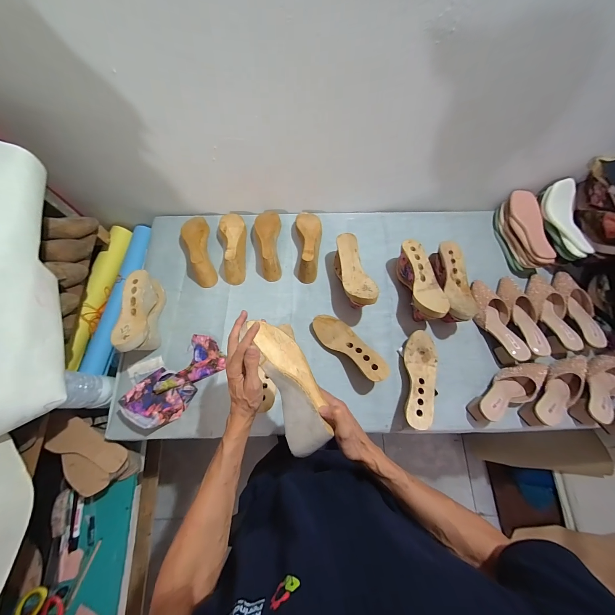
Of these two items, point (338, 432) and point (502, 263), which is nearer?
point (338, 432)

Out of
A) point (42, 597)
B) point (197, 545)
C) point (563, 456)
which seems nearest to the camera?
point (197, 545)

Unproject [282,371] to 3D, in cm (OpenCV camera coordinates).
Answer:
(-4.0, 10.1, 42.4)

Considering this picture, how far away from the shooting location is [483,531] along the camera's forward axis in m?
0.378

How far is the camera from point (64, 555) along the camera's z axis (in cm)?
71.9

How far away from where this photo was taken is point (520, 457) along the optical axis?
4.200 feet

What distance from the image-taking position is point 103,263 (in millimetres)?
937

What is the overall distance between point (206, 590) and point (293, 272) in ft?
2.326

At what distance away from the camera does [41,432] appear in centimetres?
63.7

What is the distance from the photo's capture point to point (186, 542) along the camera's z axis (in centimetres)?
35.1

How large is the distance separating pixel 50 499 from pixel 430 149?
1415 millimetres

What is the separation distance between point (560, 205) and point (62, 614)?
1.781 meters

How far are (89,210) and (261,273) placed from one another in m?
0.659

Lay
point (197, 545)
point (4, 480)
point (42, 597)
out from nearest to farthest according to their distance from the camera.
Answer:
point (197, 545) → point (4, 480) → point (42, 597)

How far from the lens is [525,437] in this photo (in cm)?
126.5

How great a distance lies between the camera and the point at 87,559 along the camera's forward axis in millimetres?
721

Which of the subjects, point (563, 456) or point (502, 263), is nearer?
point (502, 263)

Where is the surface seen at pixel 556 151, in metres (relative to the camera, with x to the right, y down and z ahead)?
(0.723, -0.454, 0.775)

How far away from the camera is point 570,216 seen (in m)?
0.809

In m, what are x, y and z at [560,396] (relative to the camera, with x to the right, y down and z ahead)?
(0.686, 0.241, 0.723)

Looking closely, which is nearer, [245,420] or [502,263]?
[245,420]

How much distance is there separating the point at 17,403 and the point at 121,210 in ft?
2.293

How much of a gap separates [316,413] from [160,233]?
822mm
